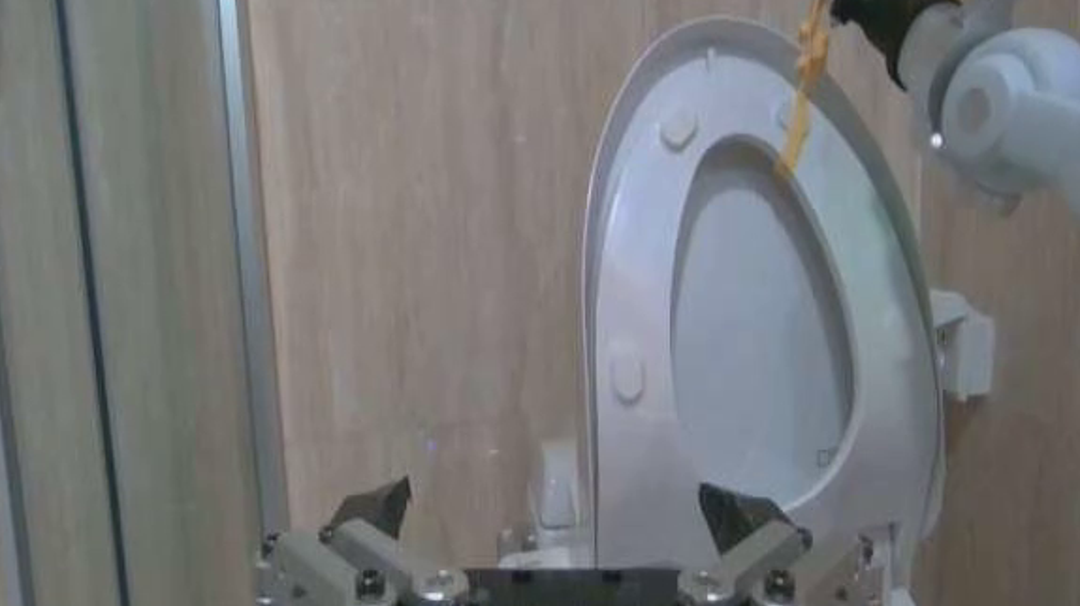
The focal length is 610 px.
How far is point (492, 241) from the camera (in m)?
0.95
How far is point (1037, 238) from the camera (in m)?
0.84
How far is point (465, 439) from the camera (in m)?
0.96
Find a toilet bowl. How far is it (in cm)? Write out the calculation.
Location: (759, 317)
Edges: (587, 417), (938, 370)
Size in pixels = sqrt((938 - 587)**2 + (417 - 370)**2) = 354 px
Real size ~ 38.4 cm
Distance from the camera = focal length * real size / size in pixels = 610 * 38.4 / 354 = 66.2 cm
